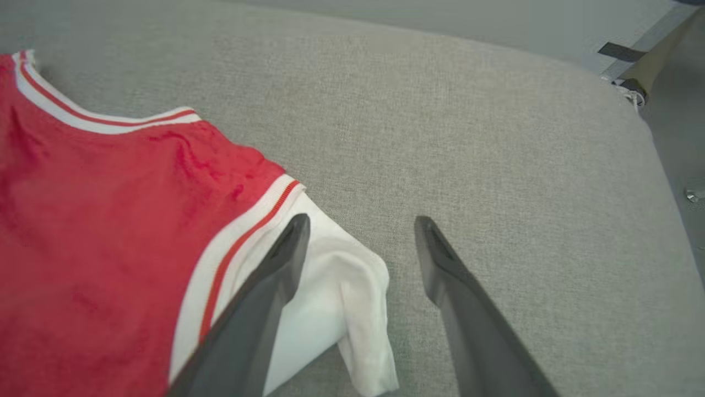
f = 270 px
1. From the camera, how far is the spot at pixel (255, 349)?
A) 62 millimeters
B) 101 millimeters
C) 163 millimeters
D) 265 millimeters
A)
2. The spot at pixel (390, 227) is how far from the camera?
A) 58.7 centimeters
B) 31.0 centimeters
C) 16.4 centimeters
C)
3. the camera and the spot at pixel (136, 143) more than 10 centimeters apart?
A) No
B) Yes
B)
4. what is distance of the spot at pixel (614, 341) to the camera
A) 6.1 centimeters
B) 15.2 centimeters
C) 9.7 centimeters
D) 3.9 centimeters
B)
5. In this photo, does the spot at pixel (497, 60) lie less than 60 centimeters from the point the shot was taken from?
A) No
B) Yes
B)
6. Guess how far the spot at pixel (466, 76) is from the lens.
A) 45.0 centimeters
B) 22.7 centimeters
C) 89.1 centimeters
B)
